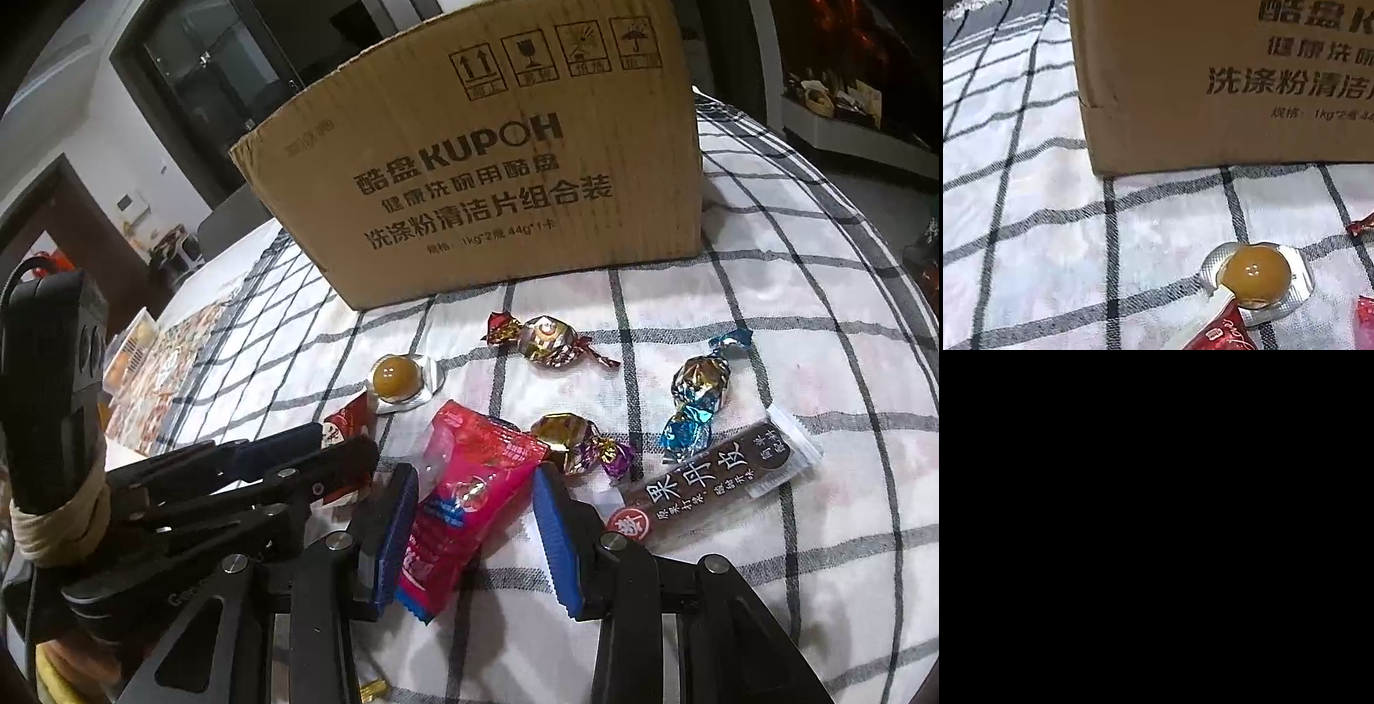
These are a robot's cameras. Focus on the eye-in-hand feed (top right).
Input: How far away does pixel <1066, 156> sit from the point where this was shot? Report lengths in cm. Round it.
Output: 21 centimetres
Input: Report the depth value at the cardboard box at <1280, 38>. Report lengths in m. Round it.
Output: 0.14 metres
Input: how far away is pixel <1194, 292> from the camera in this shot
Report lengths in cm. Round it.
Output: 14 centimetres
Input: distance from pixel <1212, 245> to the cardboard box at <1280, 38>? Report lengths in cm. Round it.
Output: 9 centimetres
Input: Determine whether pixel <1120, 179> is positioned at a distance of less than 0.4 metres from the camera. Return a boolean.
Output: true
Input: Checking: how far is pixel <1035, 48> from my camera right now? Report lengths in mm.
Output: 319 millimetres
